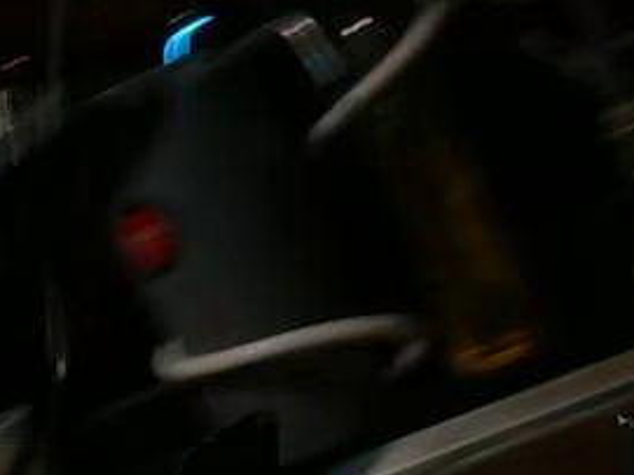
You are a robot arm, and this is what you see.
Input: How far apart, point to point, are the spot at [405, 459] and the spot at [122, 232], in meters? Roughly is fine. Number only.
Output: 0.20
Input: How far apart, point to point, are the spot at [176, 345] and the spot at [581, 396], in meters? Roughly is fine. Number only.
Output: 0.23
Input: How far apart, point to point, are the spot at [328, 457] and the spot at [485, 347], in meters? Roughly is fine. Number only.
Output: 0.11
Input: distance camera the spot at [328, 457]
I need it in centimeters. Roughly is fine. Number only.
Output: 55
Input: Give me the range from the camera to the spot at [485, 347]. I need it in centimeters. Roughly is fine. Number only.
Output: 57
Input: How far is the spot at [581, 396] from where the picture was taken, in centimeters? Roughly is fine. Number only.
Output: 52
